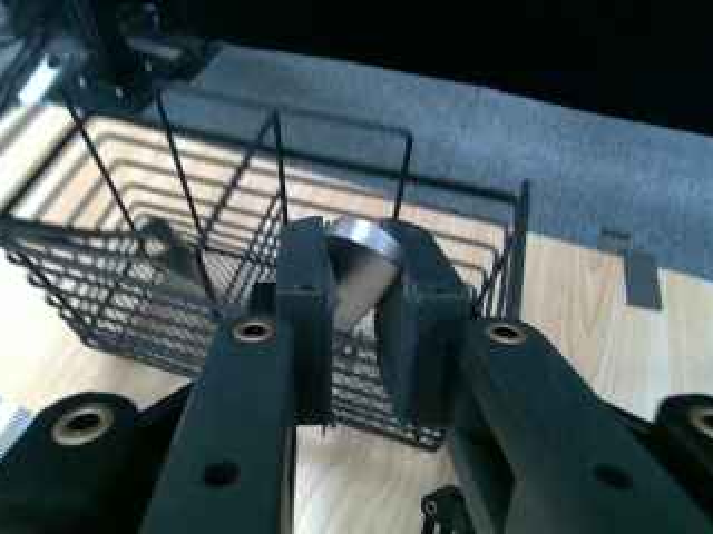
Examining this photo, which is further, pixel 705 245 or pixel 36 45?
pixel 36 45

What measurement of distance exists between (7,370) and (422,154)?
3.841 feet

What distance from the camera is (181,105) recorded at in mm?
1397

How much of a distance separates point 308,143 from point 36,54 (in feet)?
3.098

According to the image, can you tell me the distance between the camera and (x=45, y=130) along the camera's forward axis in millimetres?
390

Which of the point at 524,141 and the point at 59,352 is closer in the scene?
the point at 59,352

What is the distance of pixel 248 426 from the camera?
56 mm

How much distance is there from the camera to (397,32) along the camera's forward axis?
1156 millimetres

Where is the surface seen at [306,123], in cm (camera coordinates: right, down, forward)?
(-14.5, -41.0, 137.2)

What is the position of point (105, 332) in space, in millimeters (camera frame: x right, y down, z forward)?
(-147, 39, 273)

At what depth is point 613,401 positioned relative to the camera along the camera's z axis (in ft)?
0.927

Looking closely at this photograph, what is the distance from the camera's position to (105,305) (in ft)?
0.858

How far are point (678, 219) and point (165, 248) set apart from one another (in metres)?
1.318

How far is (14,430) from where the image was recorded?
0.255m

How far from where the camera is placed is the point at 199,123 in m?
1.359

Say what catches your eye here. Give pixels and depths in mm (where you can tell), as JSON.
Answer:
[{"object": "wooden table", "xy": [627, 334], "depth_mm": 306}, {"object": "black wire basket", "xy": [181, 239]}]

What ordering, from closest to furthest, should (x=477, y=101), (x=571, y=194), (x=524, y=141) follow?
(x=571, y=194) → (x=524, y=141) → (x=477, y=101)

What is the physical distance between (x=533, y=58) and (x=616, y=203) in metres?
0.423
